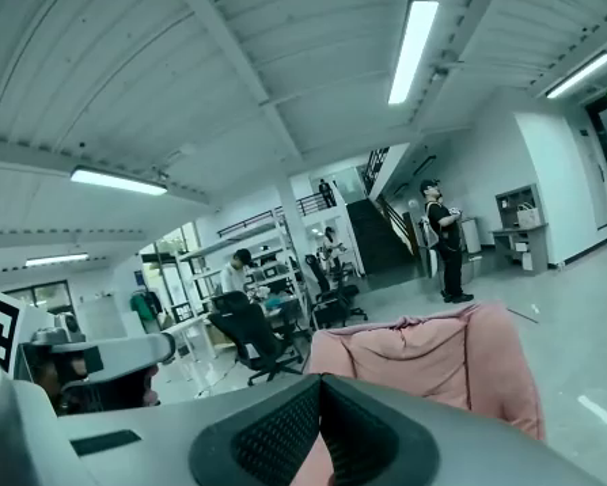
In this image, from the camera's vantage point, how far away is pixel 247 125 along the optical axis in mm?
2292

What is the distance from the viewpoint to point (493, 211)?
9.301 ft

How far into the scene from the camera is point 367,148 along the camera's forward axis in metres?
3.183

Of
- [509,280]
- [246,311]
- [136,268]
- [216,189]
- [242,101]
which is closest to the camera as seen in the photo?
[246,311]

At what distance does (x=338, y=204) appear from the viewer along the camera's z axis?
502.8cm

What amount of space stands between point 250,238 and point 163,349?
11.127ft

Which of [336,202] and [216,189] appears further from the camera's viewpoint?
[336,202]

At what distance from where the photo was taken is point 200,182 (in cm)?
313.2

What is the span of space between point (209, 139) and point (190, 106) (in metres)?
0.469

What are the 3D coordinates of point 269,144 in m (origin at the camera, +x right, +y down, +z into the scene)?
(-0.484, -1.384, 2.803)

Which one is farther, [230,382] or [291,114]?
[291,114]

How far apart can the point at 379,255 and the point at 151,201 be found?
4932 millimetres

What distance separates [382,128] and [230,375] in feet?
13.915

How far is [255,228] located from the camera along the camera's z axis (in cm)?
307.1

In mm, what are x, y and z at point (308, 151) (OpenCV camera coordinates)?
(73, -1510, 3300)

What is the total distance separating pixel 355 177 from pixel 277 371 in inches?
195.70

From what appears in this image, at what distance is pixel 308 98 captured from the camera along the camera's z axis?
7.019ft

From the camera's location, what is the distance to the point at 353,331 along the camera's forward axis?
2.113 feet

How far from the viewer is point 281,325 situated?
6.900ft

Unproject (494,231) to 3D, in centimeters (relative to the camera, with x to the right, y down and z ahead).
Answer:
(320.0, -30.8, 265.7)

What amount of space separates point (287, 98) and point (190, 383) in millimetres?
3484

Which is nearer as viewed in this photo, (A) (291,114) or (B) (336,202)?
(A) (291,114)

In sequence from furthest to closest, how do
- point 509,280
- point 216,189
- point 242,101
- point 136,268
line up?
point 136,268 → point 216,189 → point 509,280 → point 242,101
